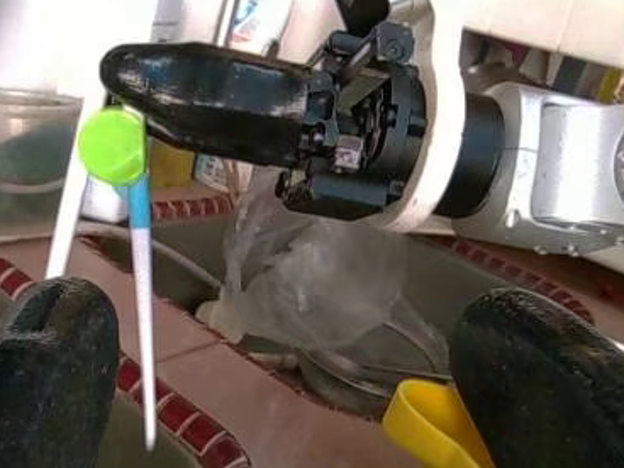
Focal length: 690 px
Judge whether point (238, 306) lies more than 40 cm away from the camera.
Yes.
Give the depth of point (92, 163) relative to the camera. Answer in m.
0.232 m.
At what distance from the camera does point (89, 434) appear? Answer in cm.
8.4 cm.
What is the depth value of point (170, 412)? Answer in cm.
34.1 cm.
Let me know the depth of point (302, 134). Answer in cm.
24.1 cm.
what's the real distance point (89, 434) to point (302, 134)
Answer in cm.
17.0 cm.
